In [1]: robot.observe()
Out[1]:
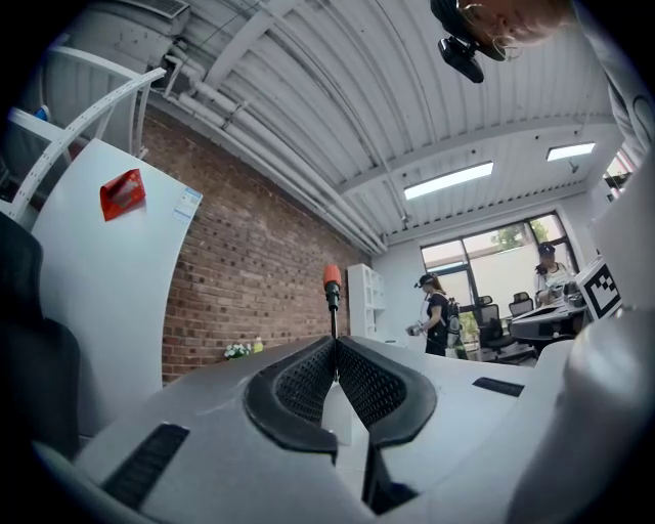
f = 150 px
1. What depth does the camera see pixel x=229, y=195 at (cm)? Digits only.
112.6
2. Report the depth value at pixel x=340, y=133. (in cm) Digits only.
140.3
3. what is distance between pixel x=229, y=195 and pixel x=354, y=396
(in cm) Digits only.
151.0
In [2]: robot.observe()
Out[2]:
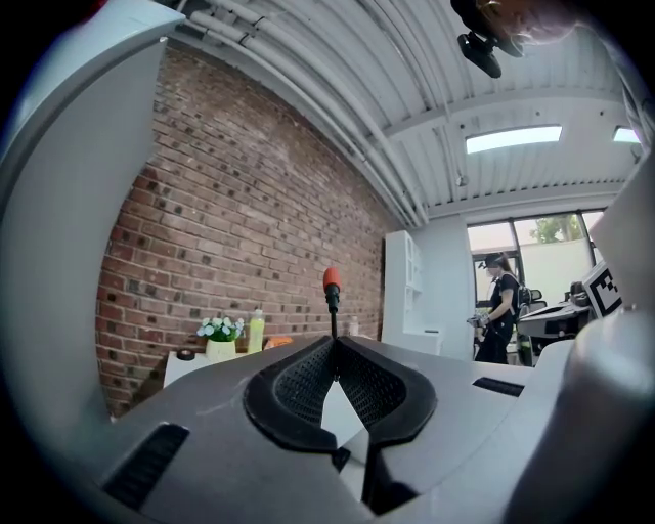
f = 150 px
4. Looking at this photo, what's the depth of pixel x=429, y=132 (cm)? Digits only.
129.4
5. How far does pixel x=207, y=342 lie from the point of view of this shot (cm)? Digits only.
48.5
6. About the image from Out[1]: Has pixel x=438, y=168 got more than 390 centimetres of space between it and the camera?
nope
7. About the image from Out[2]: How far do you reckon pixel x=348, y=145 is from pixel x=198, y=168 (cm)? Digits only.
140.7
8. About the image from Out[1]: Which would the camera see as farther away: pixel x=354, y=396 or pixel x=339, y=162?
pixel x=339, y=162
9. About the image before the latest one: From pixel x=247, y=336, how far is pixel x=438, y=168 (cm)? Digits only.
291.1
